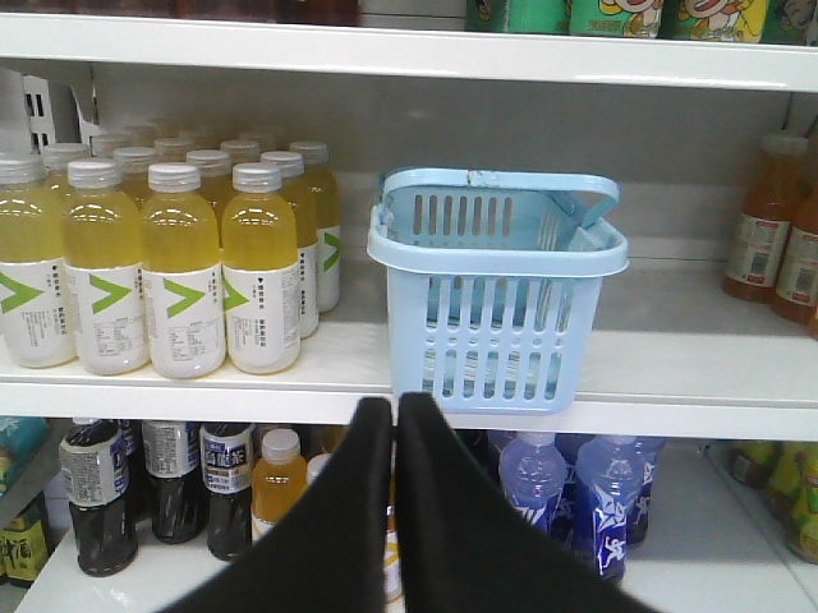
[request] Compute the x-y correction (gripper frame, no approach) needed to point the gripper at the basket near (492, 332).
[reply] Right by 0.082 metres, then down by 0.144 metres.
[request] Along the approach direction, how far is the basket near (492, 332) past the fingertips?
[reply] 0.334 metres.
